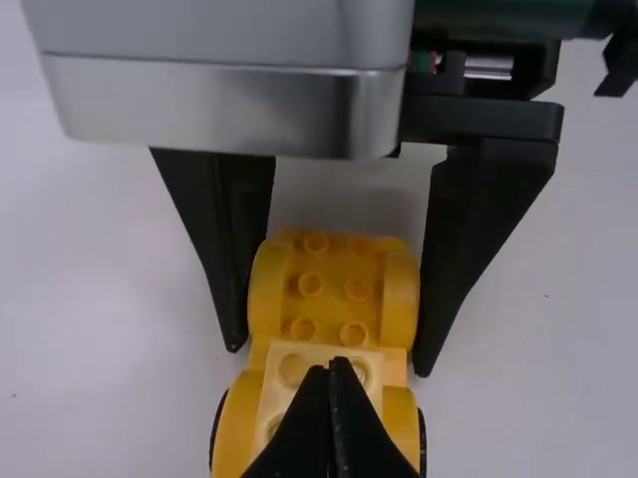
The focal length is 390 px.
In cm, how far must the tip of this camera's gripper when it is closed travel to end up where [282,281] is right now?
3.5

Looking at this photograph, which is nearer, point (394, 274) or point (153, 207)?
point (394, 274)

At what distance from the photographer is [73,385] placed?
0.140m

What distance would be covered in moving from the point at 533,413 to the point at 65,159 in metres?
0.232

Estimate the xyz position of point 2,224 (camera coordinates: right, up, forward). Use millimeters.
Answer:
(-146, 8, 173)

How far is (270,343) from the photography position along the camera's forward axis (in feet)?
0.377

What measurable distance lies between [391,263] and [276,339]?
0.041 meters

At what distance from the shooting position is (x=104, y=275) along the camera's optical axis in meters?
0.161

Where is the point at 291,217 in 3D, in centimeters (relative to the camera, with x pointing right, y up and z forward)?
(-1.6, 1.1, 17.2)

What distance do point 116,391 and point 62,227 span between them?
0.081 metres

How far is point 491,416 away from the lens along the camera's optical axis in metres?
0.134

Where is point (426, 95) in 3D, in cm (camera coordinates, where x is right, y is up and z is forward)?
(2.3, 3.4, 9.0)

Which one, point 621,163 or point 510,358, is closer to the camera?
point 510,358

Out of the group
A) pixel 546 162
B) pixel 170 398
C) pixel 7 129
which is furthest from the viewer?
pixel 7 129

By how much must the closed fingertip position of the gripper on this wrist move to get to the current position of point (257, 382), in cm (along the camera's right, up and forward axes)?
(-2.0, -0.5, 1.5)

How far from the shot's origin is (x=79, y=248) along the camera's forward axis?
6.57 inches

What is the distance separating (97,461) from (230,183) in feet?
0.345

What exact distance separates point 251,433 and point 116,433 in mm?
64

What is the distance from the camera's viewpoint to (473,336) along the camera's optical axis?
0.482 feet

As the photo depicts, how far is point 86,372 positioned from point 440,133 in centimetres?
14.7

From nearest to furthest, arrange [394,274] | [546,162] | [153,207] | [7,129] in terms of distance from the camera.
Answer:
[546,162] < [394,274] < [153,207] < [7,129]

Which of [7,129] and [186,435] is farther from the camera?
[7,129]

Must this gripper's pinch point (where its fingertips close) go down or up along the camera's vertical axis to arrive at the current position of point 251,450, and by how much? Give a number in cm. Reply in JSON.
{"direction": "down", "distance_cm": 1.9}

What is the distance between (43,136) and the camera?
0.197 metres

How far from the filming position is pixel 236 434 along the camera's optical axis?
101mm

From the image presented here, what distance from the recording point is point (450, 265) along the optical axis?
109mm

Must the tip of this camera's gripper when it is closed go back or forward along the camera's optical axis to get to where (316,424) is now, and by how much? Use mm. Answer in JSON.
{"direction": "back", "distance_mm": 31}
